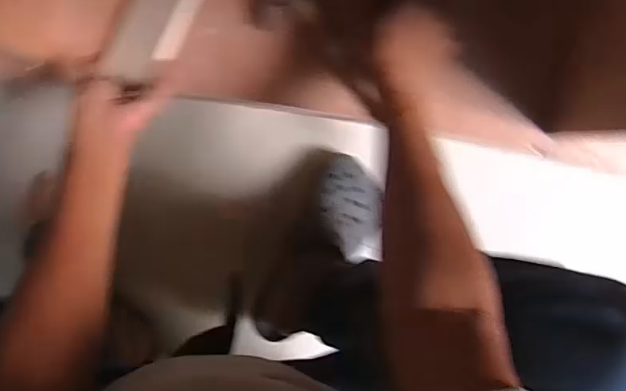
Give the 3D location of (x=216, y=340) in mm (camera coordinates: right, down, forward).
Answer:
(-88, 141, 459)

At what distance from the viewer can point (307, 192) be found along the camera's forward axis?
0.69 m

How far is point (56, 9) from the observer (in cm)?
51.4

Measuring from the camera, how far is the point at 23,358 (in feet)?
1.02

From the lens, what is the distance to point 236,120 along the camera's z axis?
70.2 cm

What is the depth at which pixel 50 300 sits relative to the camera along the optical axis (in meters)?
0.35

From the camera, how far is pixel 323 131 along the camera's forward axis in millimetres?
701

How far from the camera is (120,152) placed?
1.483 ft

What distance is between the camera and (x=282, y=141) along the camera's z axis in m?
0.69

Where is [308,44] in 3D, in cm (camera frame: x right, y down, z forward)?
(0.1, -18.3, 59.4)

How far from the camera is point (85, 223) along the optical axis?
40.3 centimetres

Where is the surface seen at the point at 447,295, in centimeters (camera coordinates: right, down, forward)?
(9.9, 6.9, 34.2)
